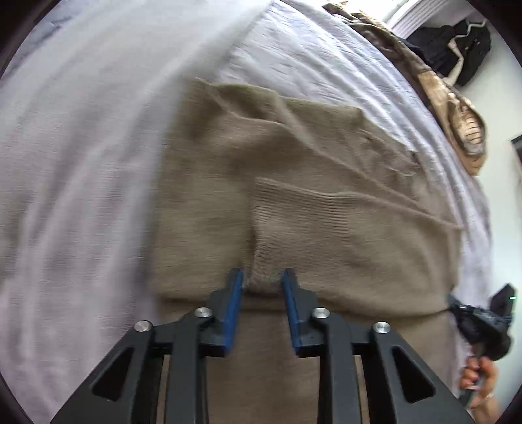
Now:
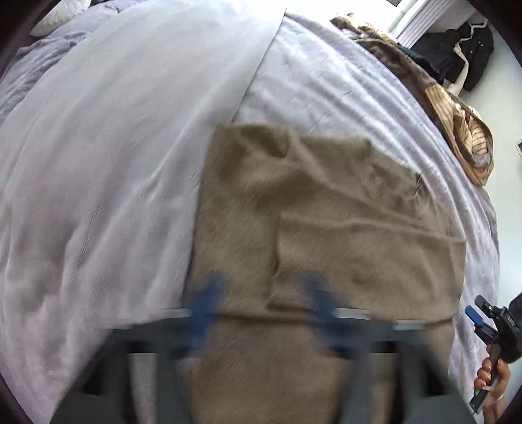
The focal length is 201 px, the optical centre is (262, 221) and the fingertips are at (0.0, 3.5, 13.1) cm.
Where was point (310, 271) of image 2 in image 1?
[294, 251]
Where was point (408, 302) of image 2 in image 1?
[407, 291]
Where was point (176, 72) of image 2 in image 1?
[153, 38]
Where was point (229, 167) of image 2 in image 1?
[201, 126]
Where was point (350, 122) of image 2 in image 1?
[340, 92]
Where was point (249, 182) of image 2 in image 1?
[223, 143]
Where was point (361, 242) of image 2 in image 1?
[355, 218]
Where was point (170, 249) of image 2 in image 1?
[126, 220]
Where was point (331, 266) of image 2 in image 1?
[320, 245]
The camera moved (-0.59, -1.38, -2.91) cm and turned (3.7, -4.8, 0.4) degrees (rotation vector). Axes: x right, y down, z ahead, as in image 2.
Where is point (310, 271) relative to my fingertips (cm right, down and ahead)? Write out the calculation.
In image 1: (294, 251)
Lens distortion: small
Without the rotation = (294, 251) rotated by (-3.7, 4.8, -0.4) degrees = (312, 265)
Shift in y = 265 − 271 = -6 px, too small to triangulate
Depth ≈ 15.8 cm
Right of the camera ≈ 3.9 cm
Down from the camera ≈ 4.1 cm
From the fingertips = (right, down, depth) − fingertips = (3.9, 4.1, 15.8) − (0.0, 3.5, 13.1) = (3.9, 0.6, 2.7) cm
Is that point where the fingertips would close? no
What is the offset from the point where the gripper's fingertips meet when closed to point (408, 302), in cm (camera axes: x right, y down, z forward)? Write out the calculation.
In image 1: (407, 291)
Lens distortion: too large to triangulate
Depth ≈ 17.1 cm
Right of the camera ≈ 16.7 cm
Down from the camera ≈ 9.3 cm
From the fingertips = (right, down, depth) − fingertips = (16.7, 9.3, 17.1) − (0.0, 3.5, 13.1) = (16.7, 5.8, 4.0) cm
Is that point where the fingertips would close? no
